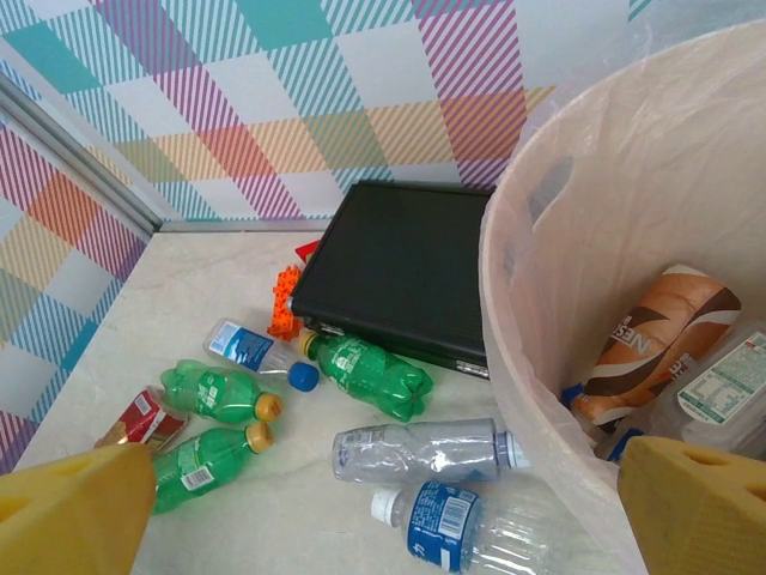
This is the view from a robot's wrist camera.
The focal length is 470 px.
The cap at (302, 376) sits 44 cm from the gripper's fingertips.
